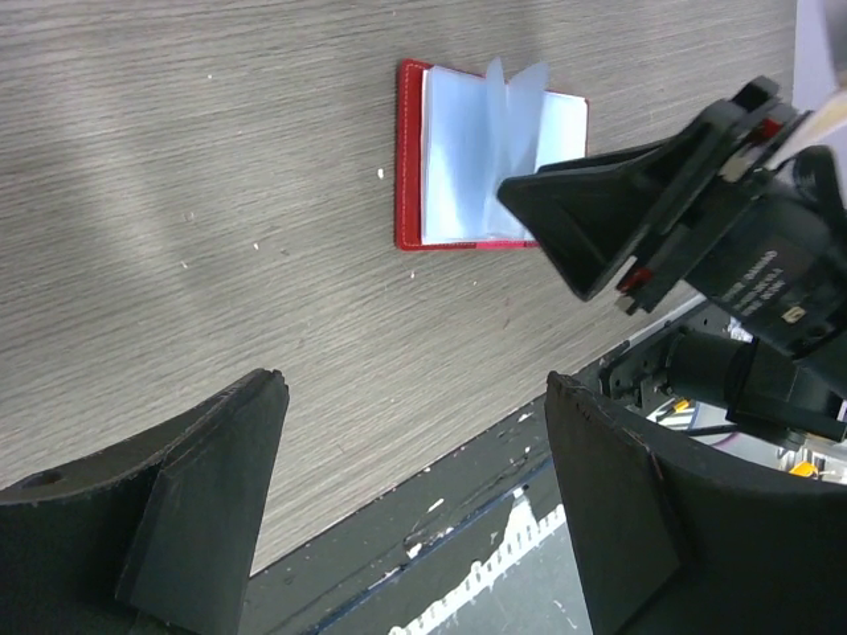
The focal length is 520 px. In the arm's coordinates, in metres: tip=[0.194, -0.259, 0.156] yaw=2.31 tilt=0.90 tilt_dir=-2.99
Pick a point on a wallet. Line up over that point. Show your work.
Wallet: pixel (471, 131)
Going straight down, the gripper lands at: (256, 318)
Error right in the image ≈ 0.129 m
Error up in the image ≈ 0.102 m
Image right, in the arm's axes = (cos(yaw), sin(yaw)) = (cos(2.31), sin(2.31)) = (-0.674, 0.739)
Image up, in the arm's axes = (-sin(yaw), cos(yaw)) = (-0.739, -0.674)
Move = error right * image right + error up * image up = 0.129 * (-0.674, 0.739) + 0.102 * (-0.739, -0.674) = (-0.162, 0.027) m
Target = tip + move = (0.194, -0.259) + (-0.162, 0.027) = (0.032, -0.232) m
Distance to move = sqrt((-0.162)^2 + 0.027^2) = 0.164 m
Lined up before the move (within 0.02 m)? 0.164 >= 0.02, so no
